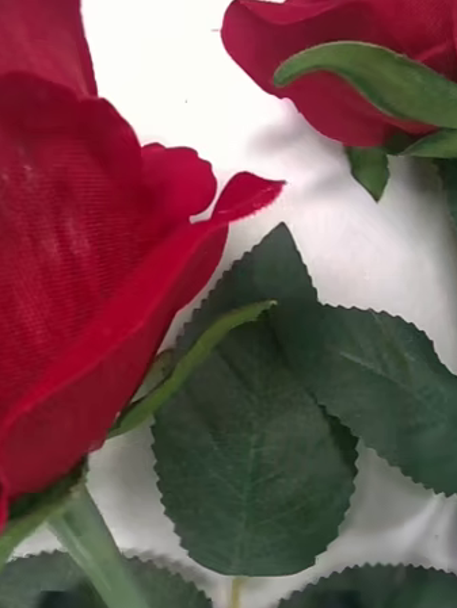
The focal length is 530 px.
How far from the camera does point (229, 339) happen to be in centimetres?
11.7

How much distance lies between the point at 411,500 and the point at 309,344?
1.79 inches

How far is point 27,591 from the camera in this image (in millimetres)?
105

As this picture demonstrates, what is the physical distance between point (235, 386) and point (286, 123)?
6.1 cm

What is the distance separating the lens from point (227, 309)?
11.7 cm

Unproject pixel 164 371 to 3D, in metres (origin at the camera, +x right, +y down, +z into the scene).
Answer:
(-0.014, 0.015, 0.112)

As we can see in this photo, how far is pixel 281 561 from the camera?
11.4 cm

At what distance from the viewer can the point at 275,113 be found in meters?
0.125

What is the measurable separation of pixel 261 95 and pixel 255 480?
0.086 m

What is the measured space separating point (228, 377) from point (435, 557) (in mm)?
68

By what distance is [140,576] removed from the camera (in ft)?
0.355

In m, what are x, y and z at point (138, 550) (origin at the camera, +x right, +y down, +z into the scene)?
(-0.020, 0.054, 0.112)

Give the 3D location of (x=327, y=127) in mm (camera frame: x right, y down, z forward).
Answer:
(20, -36, 114)

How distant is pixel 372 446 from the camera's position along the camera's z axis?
0.367ft

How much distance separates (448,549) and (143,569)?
0.239ft

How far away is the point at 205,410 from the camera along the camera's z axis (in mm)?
113

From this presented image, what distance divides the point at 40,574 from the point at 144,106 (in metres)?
0.104

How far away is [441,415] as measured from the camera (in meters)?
0.119
